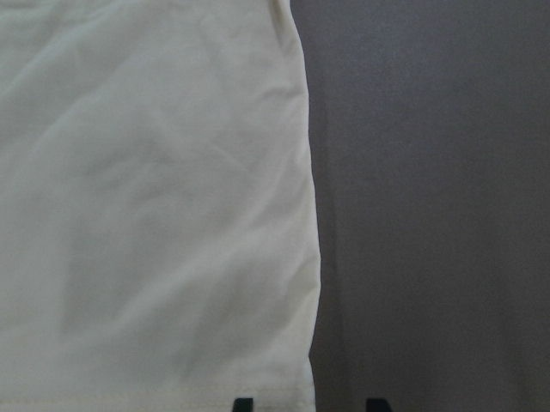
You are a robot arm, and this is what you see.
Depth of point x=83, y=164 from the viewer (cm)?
Approximately 18.8cm.

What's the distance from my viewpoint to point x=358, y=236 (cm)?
Approximately 18.3cm.

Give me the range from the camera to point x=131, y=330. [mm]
Approximately 168mm.

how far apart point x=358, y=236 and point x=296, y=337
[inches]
Approximately 2.1in.

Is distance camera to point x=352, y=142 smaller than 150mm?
No.

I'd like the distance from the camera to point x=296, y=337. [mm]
Approximately 167mm.

